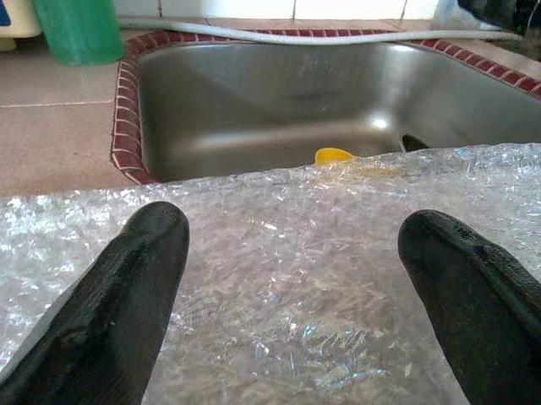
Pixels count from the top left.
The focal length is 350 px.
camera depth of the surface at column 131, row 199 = 5.0 inches
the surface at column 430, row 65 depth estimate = 17.7 inches
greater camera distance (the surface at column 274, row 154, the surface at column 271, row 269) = the surface at column 274, row 154
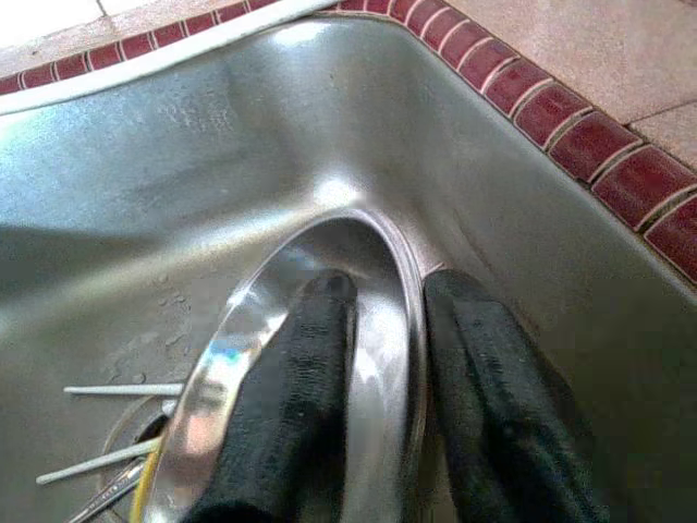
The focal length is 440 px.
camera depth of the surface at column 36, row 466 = 9.7 inches
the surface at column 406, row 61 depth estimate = 7.3 inches
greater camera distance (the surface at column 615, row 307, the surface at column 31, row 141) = the surface at column 31, row 141
